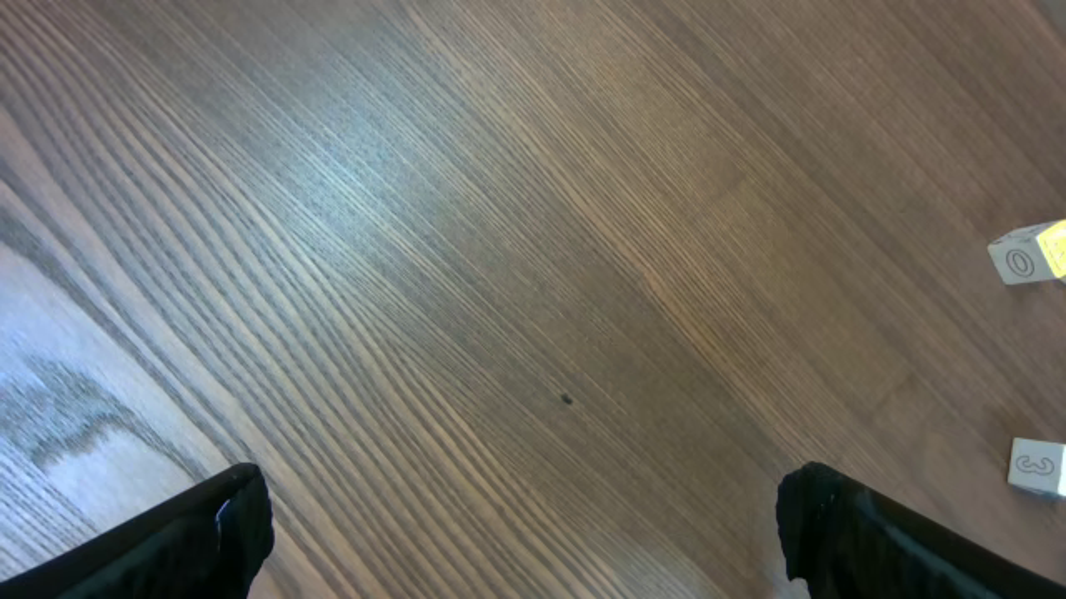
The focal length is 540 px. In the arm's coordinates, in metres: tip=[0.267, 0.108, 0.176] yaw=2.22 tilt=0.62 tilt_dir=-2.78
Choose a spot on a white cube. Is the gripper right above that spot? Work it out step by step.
White cube: at (1038, 456)
Going straight down, the gripper lands at: (459, 413)
Error right in the picture ≈ 0.357 m
Error up in the picture ≈ -0.027 m
Picture right, in the arm's axes = (cos(yaw), sin(yaw)) = (cos(2.22), sin(2.22)) = (-0.605, 0.797)
Picture up, in the arm's axes = (-sin(yaw), cos(yaw)) = (-0.797, -0.605)
Move = error right × picture right + error up × picture up = 0.357 × (-0.605, 0.797) + (-0.027) × (-0.797, -0.605) = (-0.194, 0.301) m
New position = tip + move = (0.267, 0.108) + (-0.194, 0.301) = (0.073, 0.409) m
Distance to move = √((-0.194)² + 0.301²) = 0.358 m
Lined up (within 0.02 m)? 0.358 ≥ 0.02, so no
